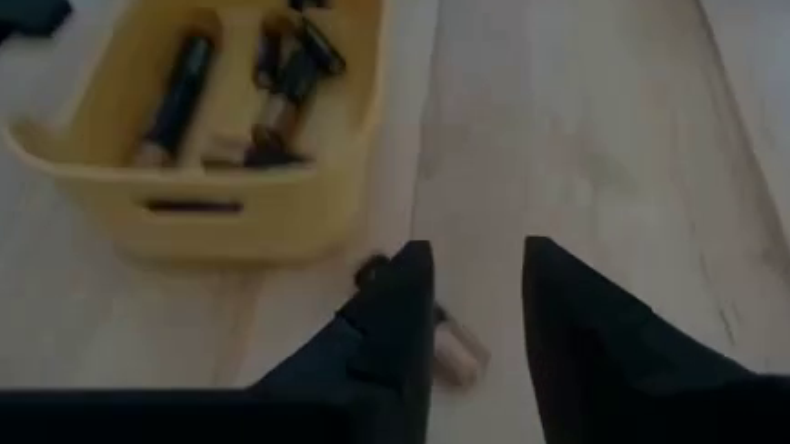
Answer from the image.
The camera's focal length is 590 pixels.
> If the image were mirrored left to right before planning, on which side, left or right, would the Duracell battery @ column 155, row 153 appear?
[A] left
[B] right
B
> Would it be wrong to say the yellow bin @ column 179, row 213 is in the right half of the picture?
[A] no
[B] yes
B
> To bring the yellow bin @ column 179, row 213 to the middle of the view, should the viewport pan right or left?
[A] left
[B] right
A
